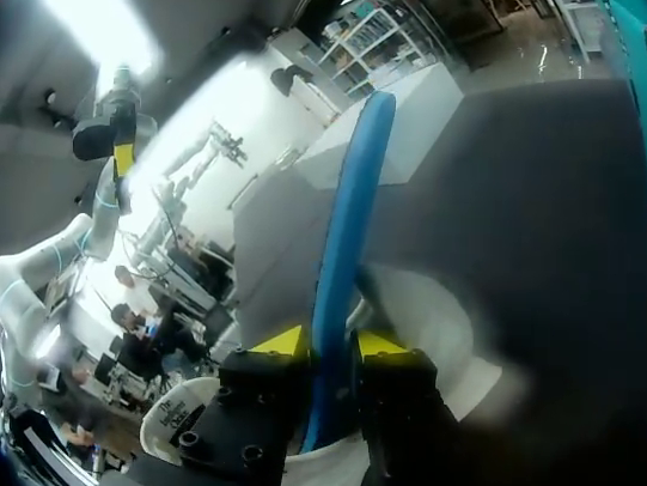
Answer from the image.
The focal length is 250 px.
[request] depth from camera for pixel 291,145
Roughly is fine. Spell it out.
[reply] Four hundred forty-eight centimetres.
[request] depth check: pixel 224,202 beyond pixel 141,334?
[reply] Yep.
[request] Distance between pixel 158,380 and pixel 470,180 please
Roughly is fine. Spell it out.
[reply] Four hundred seventy-three centimetres.
